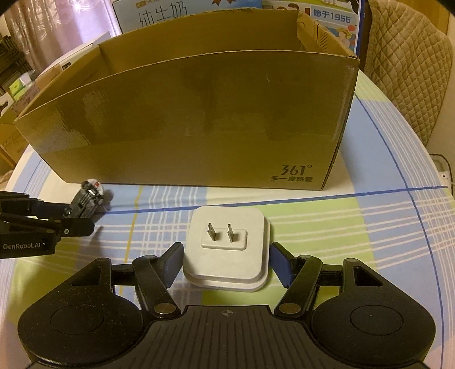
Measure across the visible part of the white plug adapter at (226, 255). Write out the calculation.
Real span ≈ 5.5 cm
Edge pixels: (224, 289), (229, 206)
Span in the image = sqrt((229 - 224)^2 + (289 - 206)^2) = 83 px
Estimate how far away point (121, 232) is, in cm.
18.9
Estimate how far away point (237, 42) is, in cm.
24.4
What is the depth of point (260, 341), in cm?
4.4
